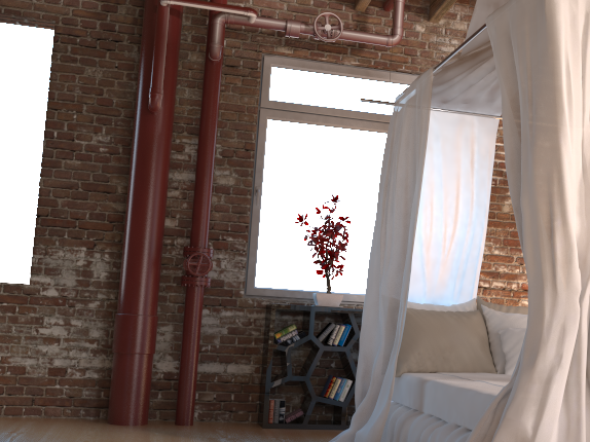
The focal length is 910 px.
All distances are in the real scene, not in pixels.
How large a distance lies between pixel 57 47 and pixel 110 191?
1046 millimetres

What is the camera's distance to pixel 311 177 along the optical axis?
6815 millimetres

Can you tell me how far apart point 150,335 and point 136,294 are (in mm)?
289

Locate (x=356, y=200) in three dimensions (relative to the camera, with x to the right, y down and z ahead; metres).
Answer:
(0.46, -0.15, 6.85)

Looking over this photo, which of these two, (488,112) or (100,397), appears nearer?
(488,112)

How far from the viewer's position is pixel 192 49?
21.9ft

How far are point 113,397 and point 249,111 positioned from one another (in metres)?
2.20

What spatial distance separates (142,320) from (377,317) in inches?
66.8

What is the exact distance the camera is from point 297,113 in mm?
6825

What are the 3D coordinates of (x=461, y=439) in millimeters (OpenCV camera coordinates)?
(700, 921, 3739)

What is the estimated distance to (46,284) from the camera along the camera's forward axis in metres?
6.38

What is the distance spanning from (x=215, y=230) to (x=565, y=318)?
372 centimetres

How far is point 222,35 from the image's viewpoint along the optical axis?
6342mm

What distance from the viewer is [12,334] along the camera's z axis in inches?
249

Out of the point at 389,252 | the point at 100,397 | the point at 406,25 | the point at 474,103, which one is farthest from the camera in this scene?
the point at 406,25

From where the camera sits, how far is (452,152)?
5.56 metres

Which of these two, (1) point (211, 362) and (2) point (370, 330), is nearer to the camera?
(2) point (370, 330)

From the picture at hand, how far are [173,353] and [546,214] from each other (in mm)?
3747

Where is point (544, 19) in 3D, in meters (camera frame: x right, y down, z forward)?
(0.93, -0.76, 3.34)

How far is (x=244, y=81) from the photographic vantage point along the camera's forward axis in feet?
22.0

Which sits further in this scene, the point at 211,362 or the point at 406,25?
the point at 406,25

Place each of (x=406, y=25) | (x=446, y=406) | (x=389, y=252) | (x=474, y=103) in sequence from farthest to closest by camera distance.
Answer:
(x=406, y=25), (x=474, y=103), (x=389, y=252), (x=446, y=406)

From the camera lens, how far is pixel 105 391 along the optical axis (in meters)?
6.36
